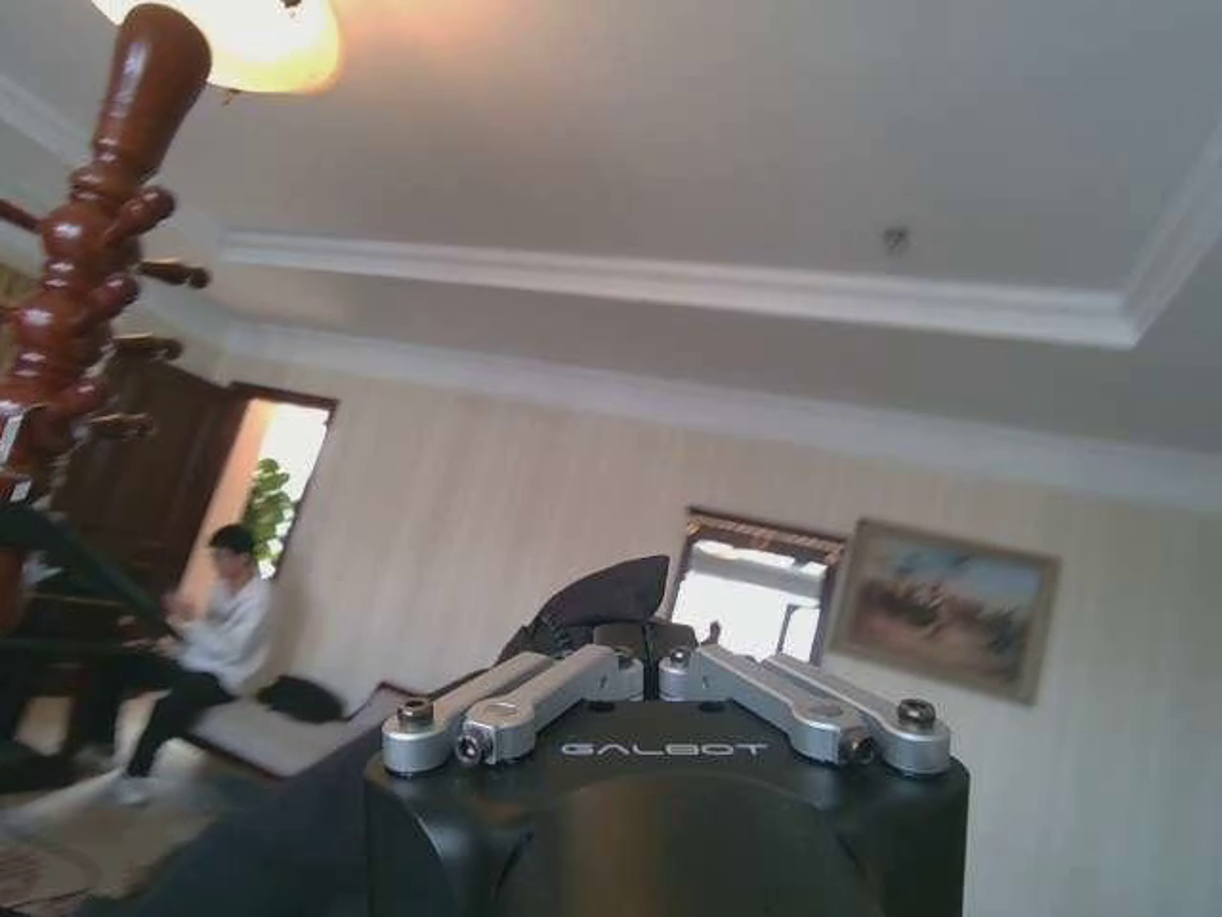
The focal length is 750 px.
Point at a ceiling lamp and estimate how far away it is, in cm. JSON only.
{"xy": [273, 46], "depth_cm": 151.9}
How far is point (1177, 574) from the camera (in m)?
2.93
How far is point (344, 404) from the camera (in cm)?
463.6
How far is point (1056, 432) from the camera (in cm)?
314.5
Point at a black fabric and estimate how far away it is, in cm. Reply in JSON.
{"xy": [291, 696], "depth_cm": 385.9}
